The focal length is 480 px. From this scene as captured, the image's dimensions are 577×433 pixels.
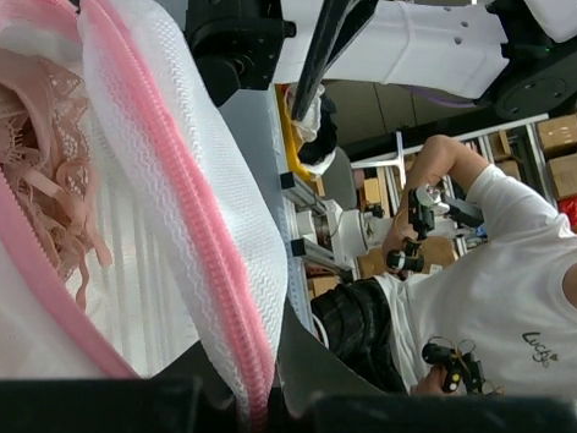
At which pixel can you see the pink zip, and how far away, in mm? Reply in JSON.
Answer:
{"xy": [192, 210], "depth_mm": 74}

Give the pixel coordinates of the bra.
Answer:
(31, 163)

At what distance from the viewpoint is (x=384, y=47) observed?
38.7 centimetres

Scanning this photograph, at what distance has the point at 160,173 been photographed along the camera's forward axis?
0.075 m

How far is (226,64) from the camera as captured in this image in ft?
1.177

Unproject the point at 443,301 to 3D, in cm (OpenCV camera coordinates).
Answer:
(39.0, 21.6, 122.5)

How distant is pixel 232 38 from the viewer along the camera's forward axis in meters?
0.353

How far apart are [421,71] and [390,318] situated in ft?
2.798

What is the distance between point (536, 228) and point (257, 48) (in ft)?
3.357

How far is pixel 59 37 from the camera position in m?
0.151

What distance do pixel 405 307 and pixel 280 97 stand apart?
65.6cm

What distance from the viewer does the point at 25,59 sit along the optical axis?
0.519 feet

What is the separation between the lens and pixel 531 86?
0.416m

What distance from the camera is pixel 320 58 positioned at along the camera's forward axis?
182 mm

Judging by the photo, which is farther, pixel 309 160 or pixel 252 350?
pixel 309 160

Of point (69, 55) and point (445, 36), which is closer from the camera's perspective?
point (69, 55)

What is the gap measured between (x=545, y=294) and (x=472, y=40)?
2.794 ft

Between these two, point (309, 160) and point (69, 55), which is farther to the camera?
point (309, 160)

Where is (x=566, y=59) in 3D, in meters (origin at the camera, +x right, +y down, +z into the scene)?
(0.218, -0.123, 0.392)
